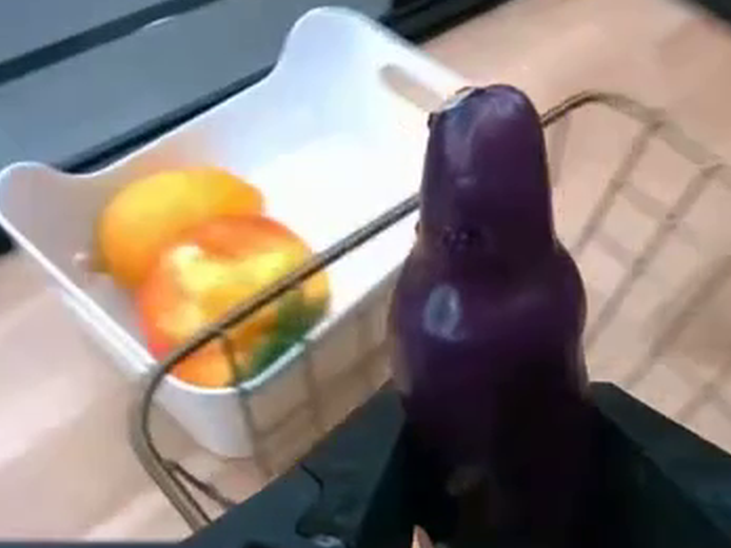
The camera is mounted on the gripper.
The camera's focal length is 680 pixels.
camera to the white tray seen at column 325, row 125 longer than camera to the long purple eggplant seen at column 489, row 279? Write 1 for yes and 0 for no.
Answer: 1
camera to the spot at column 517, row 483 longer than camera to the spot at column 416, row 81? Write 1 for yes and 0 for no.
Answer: 0
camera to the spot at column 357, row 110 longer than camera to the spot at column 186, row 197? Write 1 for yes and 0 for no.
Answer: 1
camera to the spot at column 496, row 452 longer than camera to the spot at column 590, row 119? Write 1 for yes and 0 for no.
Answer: 0
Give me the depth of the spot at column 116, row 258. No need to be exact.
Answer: 0.31 m
